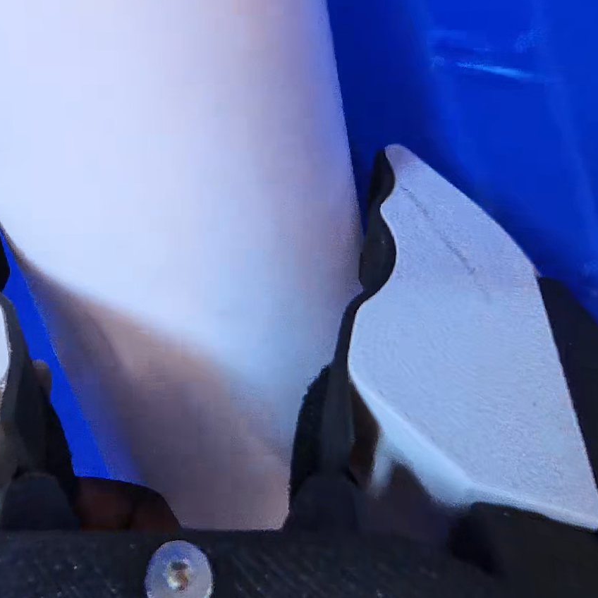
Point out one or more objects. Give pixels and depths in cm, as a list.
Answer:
- white bottle (130,68): 6.9 cm

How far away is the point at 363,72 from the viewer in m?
0.134

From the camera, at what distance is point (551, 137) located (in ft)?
0.342

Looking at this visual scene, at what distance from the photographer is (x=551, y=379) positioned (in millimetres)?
82

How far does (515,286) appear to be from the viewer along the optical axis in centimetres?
9.5

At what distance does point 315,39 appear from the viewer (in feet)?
0.275

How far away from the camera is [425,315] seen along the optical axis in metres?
0.088

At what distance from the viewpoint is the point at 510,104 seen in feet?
0.346
